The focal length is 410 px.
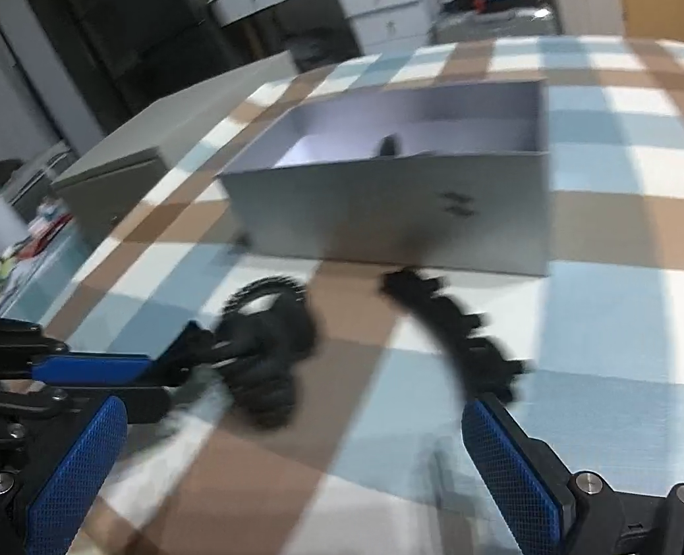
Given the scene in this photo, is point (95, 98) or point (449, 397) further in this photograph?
point (95, 98)

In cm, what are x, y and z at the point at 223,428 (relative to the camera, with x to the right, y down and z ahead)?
(-5.3, 7.0, 17.2)

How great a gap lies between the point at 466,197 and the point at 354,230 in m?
0.065

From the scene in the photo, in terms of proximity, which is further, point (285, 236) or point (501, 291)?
point (285, 236)

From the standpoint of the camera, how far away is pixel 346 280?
8.70 inches

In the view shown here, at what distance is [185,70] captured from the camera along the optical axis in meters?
1.878

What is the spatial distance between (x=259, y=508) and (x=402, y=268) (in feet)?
0.418

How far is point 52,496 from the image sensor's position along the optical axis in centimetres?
5.8

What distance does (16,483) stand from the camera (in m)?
0.055

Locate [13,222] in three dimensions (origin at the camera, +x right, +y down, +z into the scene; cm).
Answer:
(-97.7, -17.0, 91.9)

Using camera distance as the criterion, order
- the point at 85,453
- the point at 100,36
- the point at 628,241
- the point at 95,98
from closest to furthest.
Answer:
the point at 85,453 → the point at 628,241 → the point at 100,36 → the point at 95,98

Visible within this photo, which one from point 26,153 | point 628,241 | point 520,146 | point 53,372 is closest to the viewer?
point 53,372

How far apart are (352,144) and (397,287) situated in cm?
13.8

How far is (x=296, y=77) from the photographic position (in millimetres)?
641

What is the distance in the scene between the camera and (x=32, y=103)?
2.356 metres

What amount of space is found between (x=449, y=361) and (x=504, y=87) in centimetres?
15.9

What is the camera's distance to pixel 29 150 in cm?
246.0

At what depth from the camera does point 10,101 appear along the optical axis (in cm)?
221.4

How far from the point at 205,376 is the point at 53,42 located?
119.21 inches

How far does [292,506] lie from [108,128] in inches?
120.50

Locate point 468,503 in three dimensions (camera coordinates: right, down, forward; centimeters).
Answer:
(4.4, 7.5, 11.7)

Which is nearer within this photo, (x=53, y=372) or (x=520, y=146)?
(x=53, y=372)

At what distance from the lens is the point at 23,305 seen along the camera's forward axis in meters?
0.646
